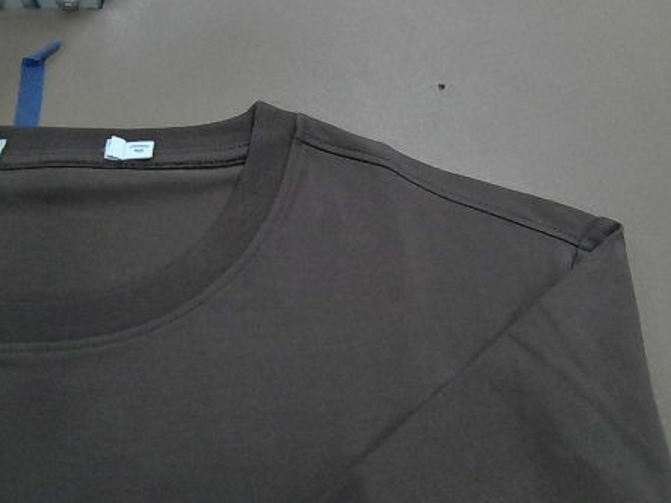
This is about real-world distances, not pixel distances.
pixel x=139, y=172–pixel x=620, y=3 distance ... 275 mm
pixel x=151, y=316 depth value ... 256 mm
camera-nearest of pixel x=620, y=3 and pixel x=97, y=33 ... pixel x=97, y=33
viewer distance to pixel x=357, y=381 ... 252 mm
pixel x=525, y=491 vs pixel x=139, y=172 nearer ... pixel x=525, y=491
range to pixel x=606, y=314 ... 277 mm
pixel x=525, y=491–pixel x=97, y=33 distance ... 267 mm
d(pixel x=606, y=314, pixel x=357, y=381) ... 105 mm
